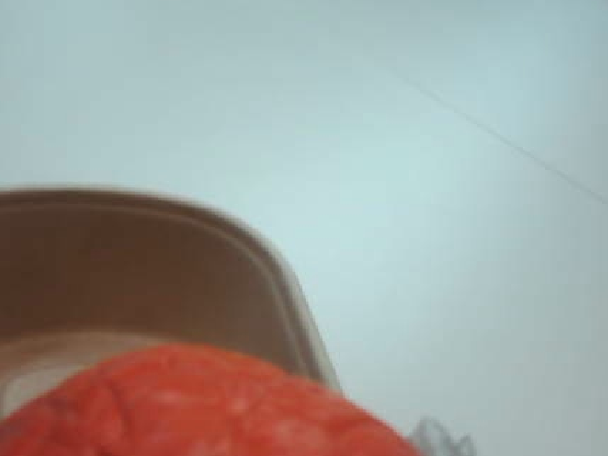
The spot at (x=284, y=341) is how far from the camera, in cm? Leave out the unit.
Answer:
18
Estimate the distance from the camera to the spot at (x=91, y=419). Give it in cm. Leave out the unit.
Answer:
7
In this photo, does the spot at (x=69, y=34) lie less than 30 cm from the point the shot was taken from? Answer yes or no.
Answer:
No.
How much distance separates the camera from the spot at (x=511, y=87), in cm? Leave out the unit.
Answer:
52
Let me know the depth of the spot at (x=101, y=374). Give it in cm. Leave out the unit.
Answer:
8
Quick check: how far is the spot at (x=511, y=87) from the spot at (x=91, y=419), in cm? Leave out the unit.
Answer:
50
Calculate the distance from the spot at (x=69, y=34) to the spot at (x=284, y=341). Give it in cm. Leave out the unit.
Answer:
27
